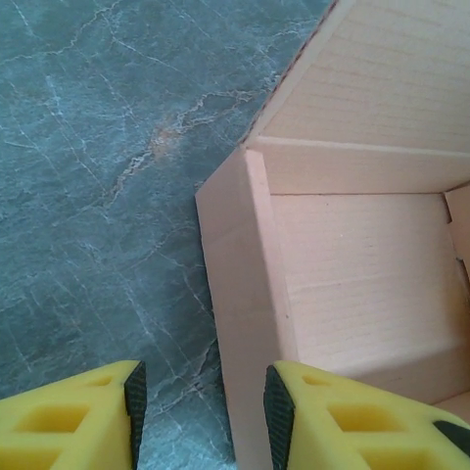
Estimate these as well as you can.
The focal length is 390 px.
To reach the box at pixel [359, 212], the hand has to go right.
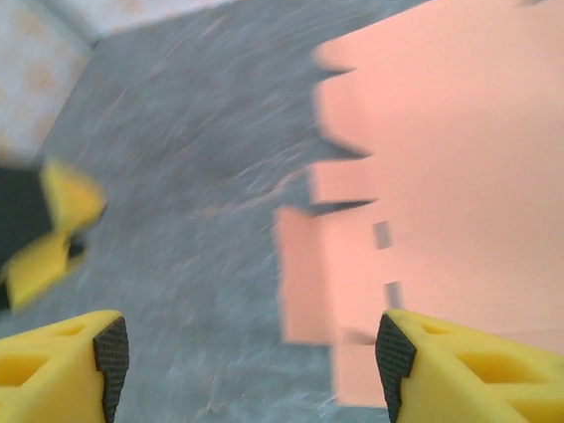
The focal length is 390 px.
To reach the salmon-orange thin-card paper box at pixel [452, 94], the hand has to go right.
